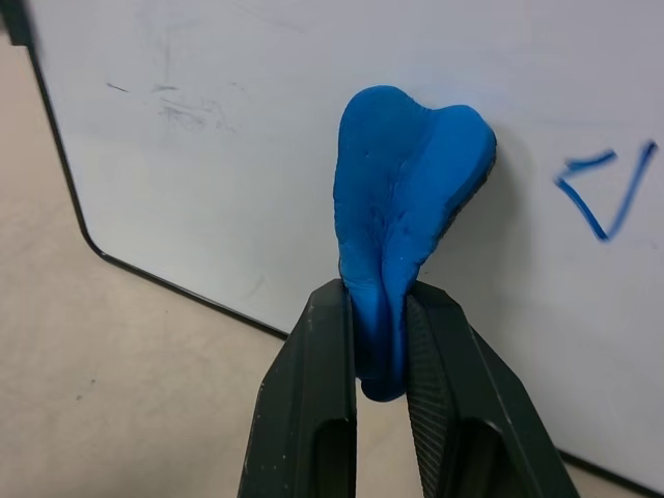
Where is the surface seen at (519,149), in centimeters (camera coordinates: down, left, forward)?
(-2.4, -4.7, 10.0)

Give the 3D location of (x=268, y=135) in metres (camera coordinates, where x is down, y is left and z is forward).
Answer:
(-0.035, 0.018, 0.125)

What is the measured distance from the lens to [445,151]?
0.091 meters

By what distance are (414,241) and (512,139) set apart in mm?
38

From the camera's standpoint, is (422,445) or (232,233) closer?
(422,445)

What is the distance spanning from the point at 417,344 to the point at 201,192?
0.103 m

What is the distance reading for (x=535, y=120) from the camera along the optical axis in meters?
0.096

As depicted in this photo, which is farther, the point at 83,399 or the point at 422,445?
the point at 83,399

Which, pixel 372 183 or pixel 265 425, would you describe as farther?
pixel 372 183

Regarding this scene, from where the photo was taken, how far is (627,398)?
11.3 centimetres

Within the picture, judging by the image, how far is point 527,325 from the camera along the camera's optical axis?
0.383 feet

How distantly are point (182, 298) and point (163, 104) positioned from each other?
87 mm

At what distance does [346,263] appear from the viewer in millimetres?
91

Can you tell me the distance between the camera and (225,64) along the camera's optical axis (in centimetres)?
12.1

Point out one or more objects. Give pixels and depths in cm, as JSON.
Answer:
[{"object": "eraser", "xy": [410, 223], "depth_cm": 9.0}]

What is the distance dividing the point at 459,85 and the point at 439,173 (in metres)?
0.027

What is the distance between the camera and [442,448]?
0.063 meters

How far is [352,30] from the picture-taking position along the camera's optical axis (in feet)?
0.336
